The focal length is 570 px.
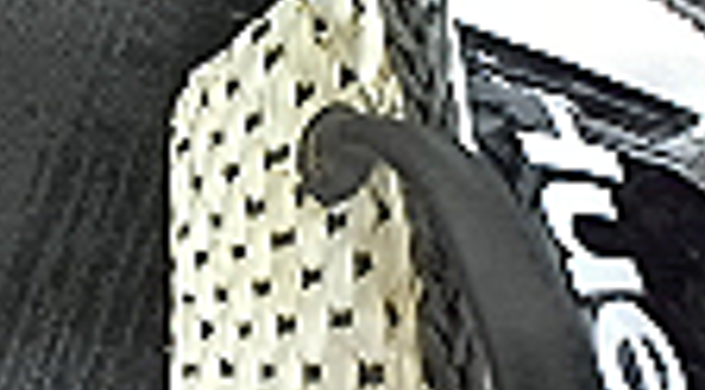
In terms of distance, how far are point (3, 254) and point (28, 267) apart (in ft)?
0.046

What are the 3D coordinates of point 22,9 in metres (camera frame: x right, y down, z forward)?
(-0.182, -0.103, 0.320)

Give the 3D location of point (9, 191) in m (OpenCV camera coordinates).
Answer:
(-0.187, -0.002, 0.316)

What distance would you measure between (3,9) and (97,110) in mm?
69

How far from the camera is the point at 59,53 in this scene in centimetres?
32.9

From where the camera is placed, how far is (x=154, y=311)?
1.158 feet

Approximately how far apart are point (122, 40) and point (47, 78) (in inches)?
1.90

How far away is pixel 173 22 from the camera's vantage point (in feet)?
1.185

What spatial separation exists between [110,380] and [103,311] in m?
0.042

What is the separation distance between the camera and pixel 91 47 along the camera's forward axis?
337mm

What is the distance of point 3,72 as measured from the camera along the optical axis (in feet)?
1.032

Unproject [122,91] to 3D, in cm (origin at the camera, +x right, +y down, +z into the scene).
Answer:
(-13.8, -6.3, 34.6)

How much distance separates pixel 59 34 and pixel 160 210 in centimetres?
11.5

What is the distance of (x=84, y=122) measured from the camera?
335 mm

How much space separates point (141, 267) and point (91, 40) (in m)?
0.137

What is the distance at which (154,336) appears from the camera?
1.158 ft

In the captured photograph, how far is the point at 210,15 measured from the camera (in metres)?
0.374

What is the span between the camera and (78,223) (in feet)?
1.093
